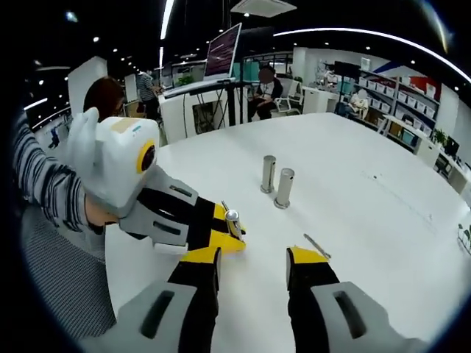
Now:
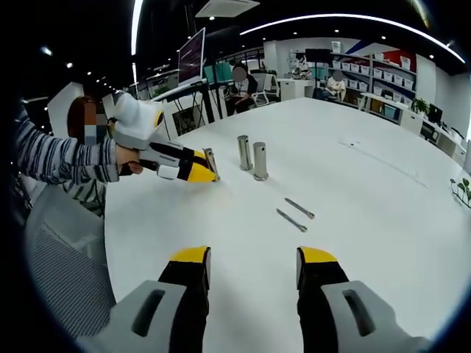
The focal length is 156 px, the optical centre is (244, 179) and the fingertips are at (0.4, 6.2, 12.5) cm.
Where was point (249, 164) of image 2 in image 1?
[271, 186]
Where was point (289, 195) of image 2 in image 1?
[308, 229]
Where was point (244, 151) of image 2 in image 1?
[268, 173]
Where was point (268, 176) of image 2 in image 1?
[289, 204]
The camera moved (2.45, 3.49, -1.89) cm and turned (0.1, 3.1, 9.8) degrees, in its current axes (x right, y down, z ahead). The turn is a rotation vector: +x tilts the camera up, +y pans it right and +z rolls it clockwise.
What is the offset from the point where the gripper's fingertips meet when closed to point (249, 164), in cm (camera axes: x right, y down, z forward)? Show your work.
In image 1: (271, 186)
Lens distortion: small
Corrected for the turn = (271, 186) rotated by (-0.1, -3.1, -9.8) degrees = (263, 182)
Parallax in y = 182 - 164 = 18 px
Pixels from centre = 182 - 179 = 3 px
Depth = (focal length · move down - pixels from centre · move ahead) / parallax = (156 · 3.49 - 3 · (-1.89)) / 18 = (544.44 - (-5.67)) / 18 = 550.11 / 18 = 30.6 cm
Right of the camera ≈ 1.0 cm
Down from the camera ≈ -3.1 cm
Offset = (right, down, depth) - fingertips = (1.0, -3.1, 30.6) - (0.4, 6.2, 12.5) = (0.6, -9.3, 18.1) cm
Between the fingers? no
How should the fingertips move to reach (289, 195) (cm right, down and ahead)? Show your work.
In image 1: (308, 229)
Lens distortion: too large to triangulate
Depth by eye ≈ 23.6 cm
Right of the camera ≈ 7.0 cm
Down from the camera ≈ 2.4 cm
Offset = (right, down, depth) - fingertips = (7.0, 2.4, 23.6) - (0.4, 6.2, 12.5) = (6.6, -3.8, 11.1) cm
Between the fingers? no
